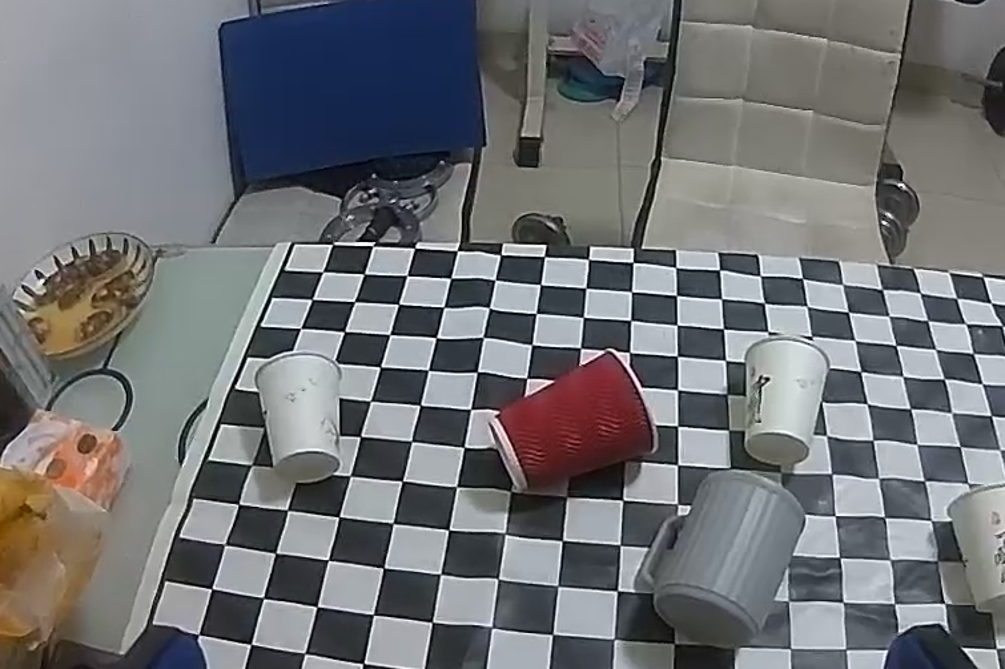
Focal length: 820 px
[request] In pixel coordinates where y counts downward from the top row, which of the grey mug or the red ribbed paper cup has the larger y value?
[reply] The grey mug
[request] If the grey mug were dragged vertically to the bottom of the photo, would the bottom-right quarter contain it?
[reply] Yes
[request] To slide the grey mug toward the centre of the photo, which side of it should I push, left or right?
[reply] Right
